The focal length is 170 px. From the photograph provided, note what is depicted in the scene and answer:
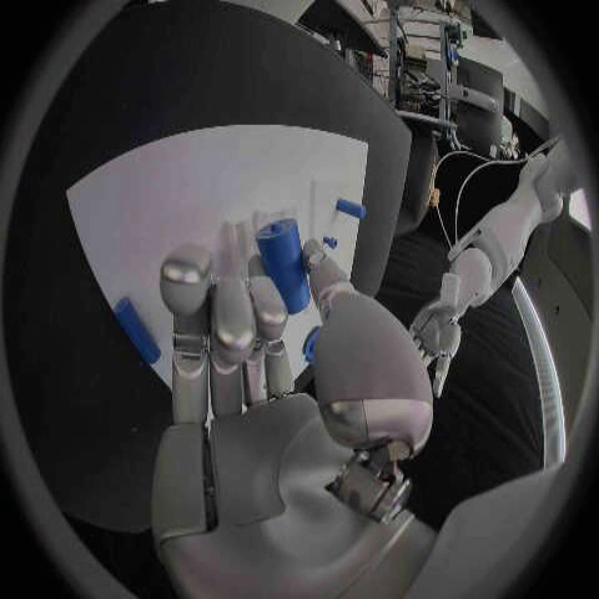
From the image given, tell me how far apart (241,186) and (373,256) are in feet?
1.491

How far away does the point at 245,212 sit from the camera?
0.141m

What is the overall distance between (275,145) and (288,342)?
22.4 cm

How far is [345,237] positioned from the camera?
0.932 ft

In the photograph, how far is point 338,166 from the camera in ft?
0.664

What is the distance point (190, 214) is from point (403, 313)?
1.434m

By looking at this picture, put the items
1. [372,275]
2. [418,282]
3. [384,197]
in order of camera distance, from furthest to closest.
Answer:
[418,282] → [372,275] → [384,197]

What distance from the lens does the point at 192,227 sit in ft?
0.371

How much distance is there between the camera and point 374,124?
230 mm

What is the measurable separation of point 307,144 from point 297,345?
0.251 m

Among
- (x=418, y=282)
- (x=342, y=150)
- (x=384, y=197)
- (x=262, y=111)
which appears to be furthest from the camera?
(x=418, y=282)

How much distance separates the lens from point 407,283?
4.638 feet

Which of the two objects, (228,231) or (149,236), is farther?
(228,231)

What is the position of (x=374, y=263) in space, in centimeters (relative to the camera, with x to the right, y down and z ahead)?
(26.8, -9.3, 51.9)

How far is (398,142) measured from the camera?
33.9cm

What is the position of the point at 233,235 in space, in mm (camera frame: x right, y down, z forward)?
(-54, -46, 141)

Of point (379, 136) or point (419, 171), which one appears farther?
point (419, 171)

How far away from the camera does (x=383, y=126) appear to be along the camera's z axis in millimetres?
254

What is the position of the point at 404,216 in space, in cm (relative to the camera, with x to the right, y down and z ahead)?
(90.9, -54.3, 115.0)

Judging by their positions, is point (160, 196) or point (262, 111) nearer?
point (160, 196)

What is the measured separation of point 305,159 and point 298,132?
0.081ft

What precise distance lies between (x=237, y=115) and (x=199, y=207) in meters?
0.069

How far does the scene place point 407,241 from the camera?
6.508 feet
